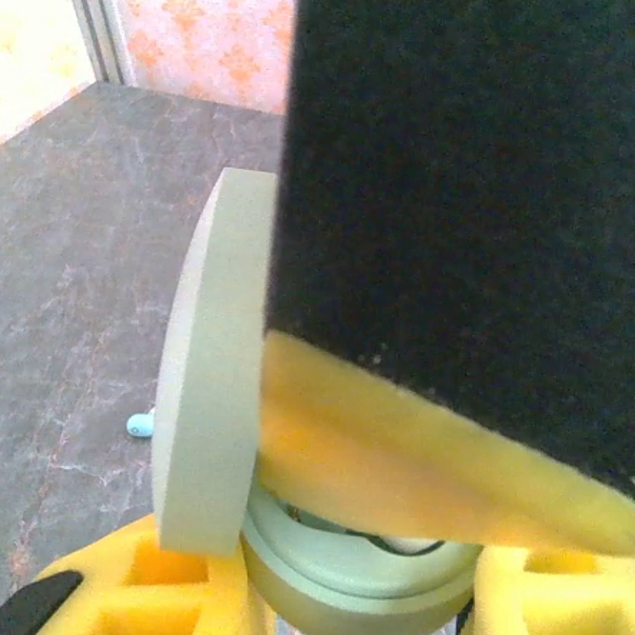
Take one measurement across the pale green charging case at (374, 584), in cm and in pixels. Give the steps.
True size ≈ 3.1 cm
Endpoints: (245, 545), (459, 611)
Size in pixels = √((459 − 245)² + (611 − 545)²) = 224 px
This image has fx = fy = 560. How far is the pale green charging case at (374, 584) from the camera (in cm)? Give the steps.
Depth = focal length × true size ÷ size in pixels = 560 × 3.1 ÷ 224 = 7.8 cm
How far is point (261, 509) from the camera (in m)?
0.076
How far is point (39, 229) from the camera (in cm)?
54.7
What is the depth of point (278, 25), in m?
0.694
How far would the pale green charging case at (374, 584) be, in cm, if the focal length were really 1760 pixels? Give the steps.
Depth = focal length × true size ÷ size in pixels = 1760 × 3.1 ÷ 224 = 24.4 cm
